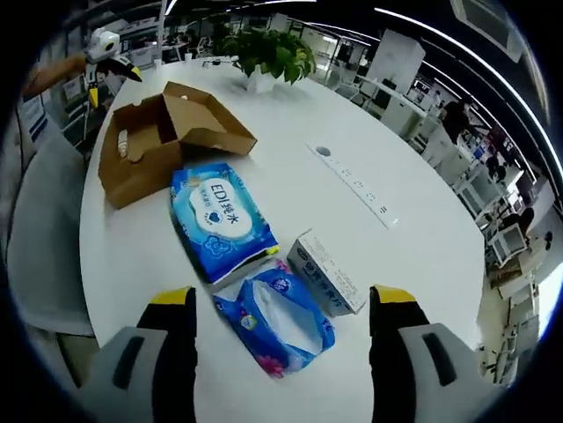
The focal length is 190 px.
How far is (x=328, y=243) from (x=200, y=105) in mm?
505

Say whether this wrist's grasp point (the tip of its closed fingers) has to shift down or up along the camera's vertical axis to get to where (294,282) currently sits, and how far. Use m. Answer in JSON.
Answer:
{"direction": "down", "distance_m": 0.028}

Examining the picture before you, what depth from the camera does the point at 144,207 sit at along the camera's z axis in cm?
26.0

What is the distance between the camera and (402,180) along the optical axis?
0.484 m

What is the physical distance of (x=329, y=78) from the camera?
407.8cm

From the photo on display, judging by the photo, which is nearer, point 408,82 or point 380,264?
point 380,264

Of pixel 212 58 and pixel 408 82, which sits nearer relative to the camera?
pixel 212 58

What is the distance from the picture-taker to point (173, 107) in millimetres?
329

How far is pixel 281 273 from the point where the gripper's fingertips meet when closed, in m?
0.080

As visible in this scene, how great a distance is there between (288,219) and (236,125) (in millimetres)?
252

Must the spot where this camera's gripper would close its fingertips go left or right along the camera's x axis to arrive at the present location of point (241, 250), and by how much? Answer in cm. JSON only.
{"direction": "left", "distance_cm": 6.1}

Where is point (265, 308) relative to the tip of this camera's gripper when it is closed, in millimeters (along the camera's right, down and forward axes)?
(-29, 46, 40)

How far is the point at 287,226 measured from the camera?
0.302 m

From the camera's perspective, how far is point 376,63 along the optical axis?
344.9cm

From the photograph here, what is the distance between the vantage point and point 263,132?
46.0cm

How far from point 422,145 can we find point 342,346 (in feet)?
9.799

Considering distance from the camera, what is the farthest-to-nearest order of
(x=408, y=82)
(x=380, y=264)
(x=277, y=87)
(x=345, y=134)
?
(x=408, y=82), (x=277, y=87), (x=345, y=134), (x=380, y=264)

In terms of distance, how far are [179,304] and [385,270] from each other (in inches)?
12.79

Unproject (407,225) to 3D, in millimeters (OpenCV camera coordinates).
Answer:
(299, 41, 370)

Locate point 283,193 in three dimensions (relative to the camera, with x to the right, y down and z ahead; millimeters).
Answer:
(2, -27, 344)

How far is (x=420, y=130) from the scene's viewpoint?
80.53 inches

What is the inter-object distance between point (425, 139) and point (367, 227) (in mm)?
2761

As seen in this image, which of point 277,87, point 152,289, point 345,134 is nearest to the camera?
point 152,289

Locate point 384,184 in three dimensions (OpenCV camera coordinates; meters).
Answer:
(0.274, -0.063, 0.441)

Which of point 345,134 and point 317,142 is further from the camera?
point 345,134

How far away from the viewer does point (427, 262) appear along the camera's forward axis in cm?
31.6

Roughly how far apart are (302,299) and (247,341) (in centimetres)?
8.2
